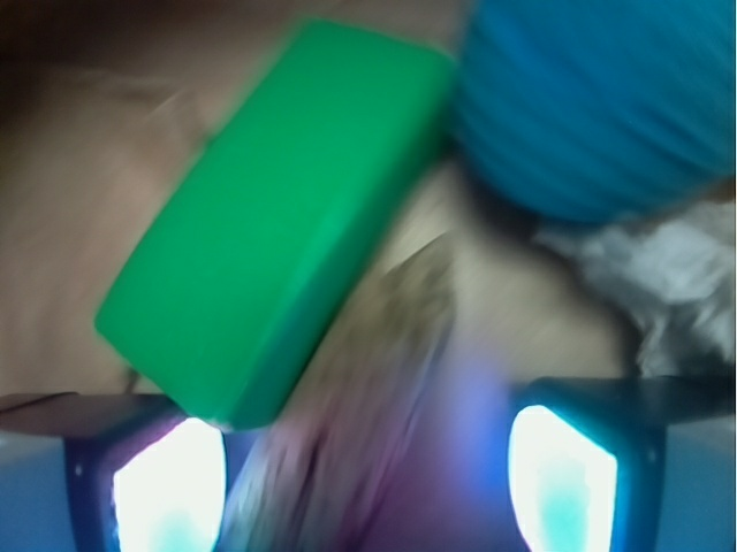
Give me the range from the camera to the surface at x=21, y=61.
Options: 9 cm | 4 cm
9 cm
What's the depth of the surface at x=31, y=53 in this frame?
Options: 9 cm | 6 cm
9 cm
